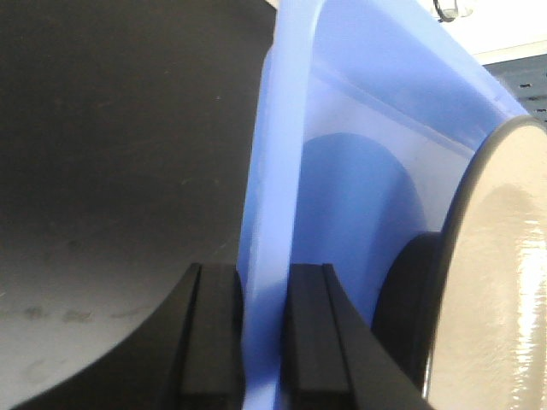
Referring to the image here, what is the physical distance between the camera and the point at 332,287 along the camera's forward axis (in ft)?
0.310

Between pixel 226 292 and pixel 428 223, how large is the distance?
14.8 centimetres

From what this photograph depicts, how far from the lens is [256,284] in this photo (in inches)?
3.72

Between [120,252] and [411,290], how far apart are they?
0.277m

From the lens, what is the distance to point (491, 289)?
19.4cm

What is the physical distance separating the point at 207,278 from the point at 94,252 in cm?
29.3

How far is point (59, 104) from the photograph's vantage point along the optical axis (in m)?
0.352

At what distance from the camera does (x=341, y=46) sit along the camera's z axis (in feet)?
0.467

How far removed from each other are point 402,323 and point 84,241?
11.12 inches

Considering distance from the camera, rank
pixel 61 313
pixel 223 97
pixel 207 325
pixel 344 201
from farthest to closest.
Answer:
pixel 223 97 → pixel 61 313 → pixel 344 201 → pixel 207 325

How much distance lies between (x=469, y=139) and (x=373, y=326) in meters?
0.114

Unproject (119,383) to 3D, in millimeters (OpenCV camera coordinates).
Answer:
(-20, 28, 60)

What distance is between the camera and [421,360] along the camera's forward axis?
0.112 metres

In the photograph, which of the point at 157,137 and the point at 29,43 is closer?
the point at 29,43

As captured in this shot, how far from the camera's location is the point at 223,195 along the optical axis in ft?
1.510

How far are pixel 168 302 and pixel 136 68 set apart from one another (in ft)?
1.207

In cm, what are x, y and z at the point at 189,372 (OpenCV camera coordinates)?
(-1.2, 3.0, 6.7)

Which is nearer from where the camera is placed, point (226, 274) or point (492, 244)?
point (226, 274)

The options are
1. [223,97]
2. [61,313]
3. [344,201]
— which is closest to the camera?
[344,201]

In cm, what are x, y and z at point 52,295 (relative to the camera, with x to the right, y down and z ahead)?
(-16.4, 8.5, 32.9)

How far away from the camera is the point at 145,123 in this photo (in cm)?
40.8

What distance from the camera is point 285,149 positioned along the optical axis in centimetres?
10.5

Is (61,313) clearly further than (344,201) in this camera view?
Yes
